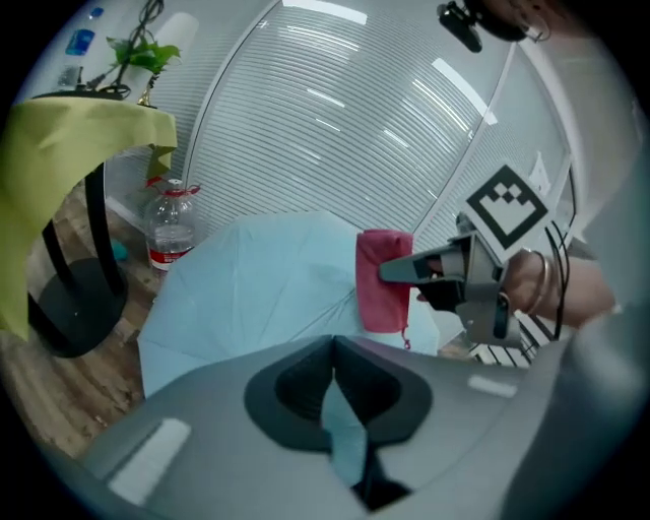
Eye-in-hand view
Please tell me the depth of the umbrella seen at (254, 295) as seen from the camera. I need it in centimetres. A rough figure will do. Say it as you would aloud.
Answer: Twenty-six centimetres.
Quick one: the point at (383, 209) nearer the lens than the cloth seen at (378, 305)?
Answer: No.
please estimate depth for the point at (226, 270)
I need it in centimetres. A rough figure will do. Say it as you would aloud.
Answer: Twenty-eight centimetres.
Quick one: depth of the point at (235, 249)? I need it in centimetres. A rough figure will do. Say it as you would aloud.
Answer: Thirty-two centimetres.
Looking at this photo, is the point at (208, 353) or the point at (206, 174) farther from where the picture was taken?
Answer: The point at (206, 174).
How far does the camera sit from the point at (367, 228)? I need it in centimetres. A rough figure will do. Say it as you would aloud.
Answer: Sixty-eight centimetres.
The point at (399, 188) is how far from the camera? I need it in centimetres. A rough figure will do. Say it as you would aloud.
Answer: Fifty-nine centimetres.
